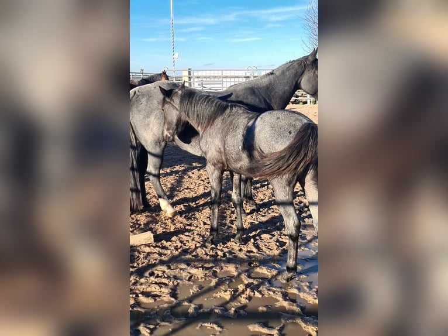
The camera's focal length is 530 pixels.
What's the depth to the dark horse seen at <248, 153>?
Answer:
Estimated at 4.16 m.
